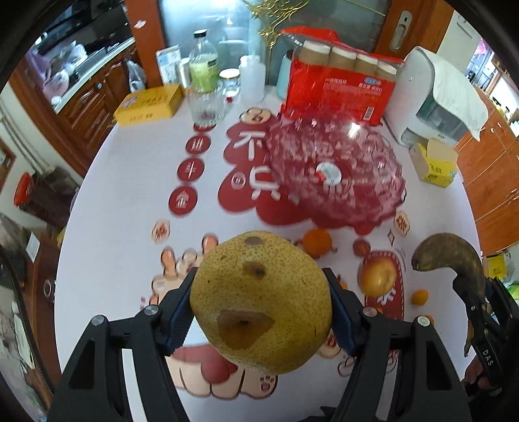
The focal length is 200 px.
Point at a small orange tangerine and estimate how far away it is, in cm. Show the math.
Location: (317, 242)
Endpoints: (310, 229), (323, 255)
Size in pixels = √((323 − 310)² + (255 − 229)²) = 29 px
Actual size ≈ 4.3 cm
Depth = focal length × actual size / size in pixels = 200 × 4.3 / 29 = 29.7 cm
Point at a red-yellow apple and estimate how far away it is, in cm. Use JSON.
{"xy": [380, 276], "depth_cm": 24.2}
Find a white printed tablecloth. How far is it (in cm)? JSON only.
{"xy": [107, 201], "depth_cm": 33.0}
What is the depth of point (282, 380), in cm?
23.1
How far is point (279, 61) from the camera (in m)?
0.44
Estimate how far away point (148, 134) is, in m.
0.40
